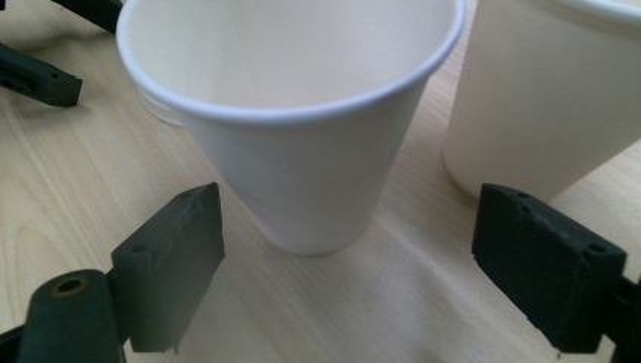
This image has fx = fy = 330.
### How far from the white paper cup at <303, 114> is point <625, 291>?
~0.070 meters

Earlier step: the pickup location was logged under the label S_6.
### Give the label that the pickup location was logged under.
S_6

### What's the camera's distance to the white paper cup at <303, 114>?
~0.054 meters

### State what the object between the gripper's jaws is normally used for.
It is normally used for holding drinks.

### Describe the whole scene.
White paper cups stand on a light wood-grain surface, with one in the centre and another to its right. Dark gripper jaws reach in from the lower left and lower right, on either side of the central cup. Some more dark parts are visible in the upper left corner.

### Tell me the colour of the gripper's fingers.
The gripper's fingers are a dark, nearly black colour.

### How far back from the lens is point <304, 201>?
~0.088 meters

